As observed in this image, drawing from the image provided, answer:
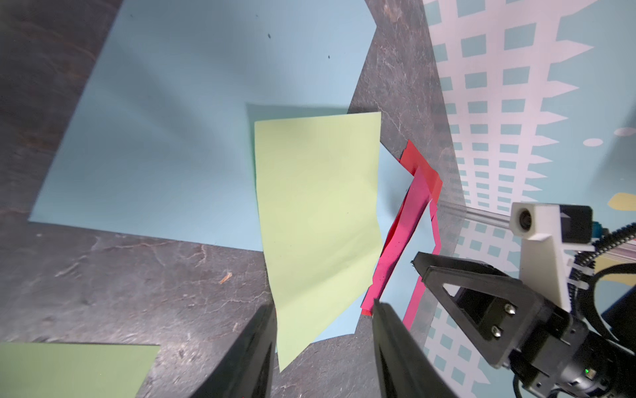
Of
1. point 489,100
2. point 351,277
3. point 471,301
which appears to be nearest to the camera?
point 471,301

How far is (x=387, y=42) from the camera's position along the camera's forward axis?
0.738 ft

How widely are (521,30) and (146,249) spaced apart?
43.5 cm

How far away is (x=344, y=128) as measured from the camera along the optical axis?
20.0 cm

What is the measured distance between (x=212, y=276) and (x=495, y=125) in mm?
516

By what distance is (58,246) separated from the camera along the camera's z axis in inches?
3.53

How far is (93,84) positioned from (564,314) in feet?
1.060

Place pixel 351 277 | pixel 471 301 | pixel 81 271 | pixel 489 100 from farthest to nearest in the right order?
pixel 489 100
pixel 351 277
pixel 471 301
pixel 81 271

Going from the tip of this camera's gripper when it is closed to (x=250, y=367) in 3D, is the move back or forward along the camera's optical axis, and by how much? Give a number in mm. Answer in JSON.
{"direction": "back", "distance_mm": 29}

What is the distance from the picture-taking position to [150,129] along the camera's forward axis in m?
0.103

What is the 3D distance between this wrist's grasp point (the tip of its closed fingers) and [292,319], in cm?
12.1

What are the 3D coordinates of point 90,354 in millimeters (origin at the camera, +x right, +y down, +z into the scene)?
(-107, 70, 103)

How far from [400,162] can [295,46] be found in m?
0.201

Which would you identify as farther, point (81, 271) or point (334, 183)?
point (334, 183)

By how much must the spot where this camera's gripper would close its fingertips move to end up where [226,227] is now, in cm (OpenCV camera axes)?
(-6.0, -3.1, 4.4)

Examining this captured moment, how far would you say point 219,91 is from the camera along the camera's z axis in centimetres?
12.1

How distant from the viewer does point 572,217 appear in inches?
7.68

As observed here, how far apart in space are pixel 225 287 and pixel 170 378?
5.4 centimetres

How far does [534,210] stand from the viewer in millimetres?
202

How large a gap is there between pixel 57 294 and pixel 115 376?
0.051m

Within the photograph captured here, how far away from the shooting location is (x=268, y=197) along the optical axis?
157 mm

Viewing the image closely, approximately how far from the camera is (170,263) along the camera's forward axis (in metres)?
0.120

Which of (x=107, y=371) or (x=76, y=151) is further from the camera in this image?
(x=107, y=371)

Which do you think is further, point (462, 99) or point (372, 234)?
point (462, 99)

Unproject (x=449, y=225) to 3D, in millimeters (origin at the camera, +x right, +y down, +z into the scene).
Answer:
(331, 77, 573)

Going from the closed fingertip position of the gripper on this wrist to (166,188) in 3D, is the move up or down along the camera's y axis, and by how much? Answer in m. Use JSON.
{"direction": "up", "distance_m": 0.053}

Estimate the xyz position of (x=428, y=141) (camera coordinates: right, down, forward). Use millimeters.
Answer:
(173, -77, 358)
